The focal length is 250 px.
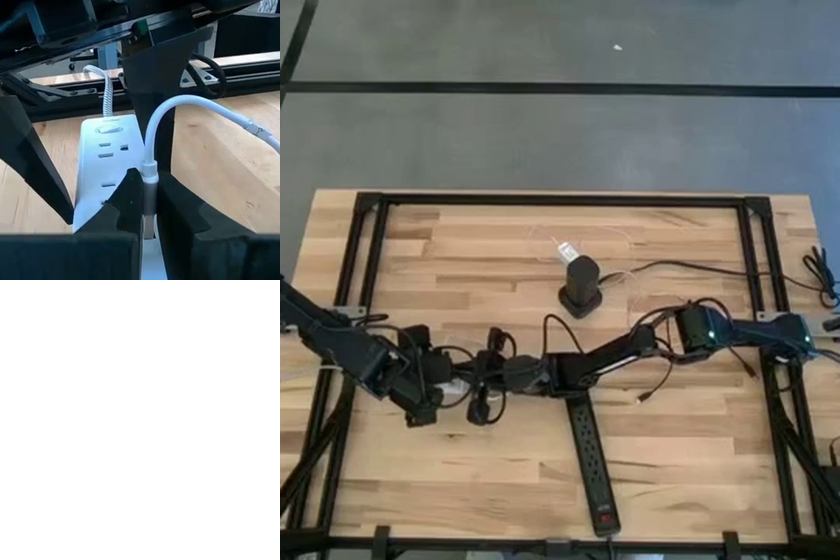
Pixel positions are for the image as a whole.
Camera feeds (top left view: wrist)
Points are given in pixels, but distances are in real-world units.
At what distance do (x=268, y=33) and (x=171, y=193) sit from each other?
2406 millimetres

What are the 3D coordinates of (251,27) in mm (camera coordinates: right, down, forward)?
(952, -962, 2190)

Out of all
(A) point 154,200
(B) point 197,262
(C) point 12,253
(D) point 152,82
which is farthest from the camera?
(D) point 152,82

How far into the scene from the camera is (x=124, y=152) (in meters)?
0.17

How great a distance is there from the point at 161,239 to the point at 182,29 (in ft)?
0.27

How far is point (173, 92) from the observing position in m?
0.12

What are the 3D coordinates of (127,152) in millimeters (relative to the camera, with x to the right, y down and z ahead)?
(-8, 8, 169)

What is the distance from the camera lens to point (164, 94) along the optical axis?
4.82 inches

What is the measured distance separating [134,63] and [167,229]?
3.23 inches

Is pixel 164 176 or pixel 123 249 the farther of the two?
pixel 164 176

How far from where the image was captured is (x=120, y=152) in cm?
16.9

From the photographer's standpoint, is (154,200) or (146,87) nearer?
(154,200)

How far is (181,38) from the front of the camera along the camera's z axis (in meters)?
0.11

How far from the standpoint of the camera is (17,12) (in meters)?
0.10

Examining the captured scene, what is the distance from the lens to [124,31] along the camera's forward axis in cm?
12.0

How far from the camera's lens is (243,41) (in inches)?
89.44

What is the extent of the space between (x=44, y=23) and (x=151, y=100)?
59 millimetres
